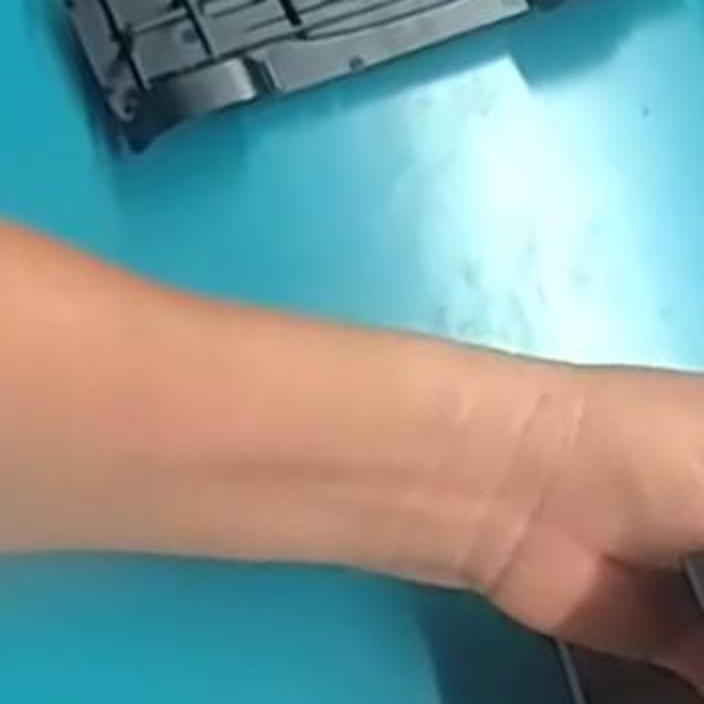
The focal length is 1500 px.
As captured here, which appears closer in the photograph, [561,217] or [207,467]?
[207,467]

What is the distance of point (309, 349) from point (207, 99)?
0.313 feet

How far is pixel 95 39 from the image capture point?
1.404ft

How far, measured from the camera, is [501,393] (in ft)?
1.13

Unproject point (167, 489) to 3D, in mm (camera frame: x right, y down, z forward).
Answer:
(-43, 32, 349)

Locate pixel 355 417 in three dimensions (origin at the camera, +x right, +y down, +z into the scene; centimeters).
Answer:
(0.1, 1.5, 34.1)

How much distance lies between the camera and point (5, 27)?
0.43m

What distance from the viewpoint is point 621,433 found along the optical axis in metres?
0.33

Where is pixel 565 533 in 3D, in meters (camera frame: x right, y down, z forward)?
(0.047, 0.040, 0.337)

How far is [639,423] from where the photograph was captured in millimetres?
334

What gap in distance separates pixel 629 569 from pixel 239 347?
3.93 inches

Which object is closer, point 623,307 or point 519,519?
point 519,519

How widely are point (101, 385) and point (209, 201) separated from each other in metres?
0.11

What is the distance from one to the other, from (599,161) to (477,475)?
0.491ft

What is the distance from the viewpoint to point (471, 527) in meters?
0.34

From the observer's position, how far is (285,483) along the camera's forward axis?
346mm

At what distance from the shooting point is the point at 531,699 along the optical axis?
15.04 inches

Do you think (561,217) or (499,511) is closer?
(499,511)

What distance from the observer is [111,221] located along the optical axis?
423 mm

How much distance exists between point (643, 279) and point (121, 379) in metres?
0.17

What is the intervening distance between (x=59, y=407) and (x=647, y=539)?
133 millimetres
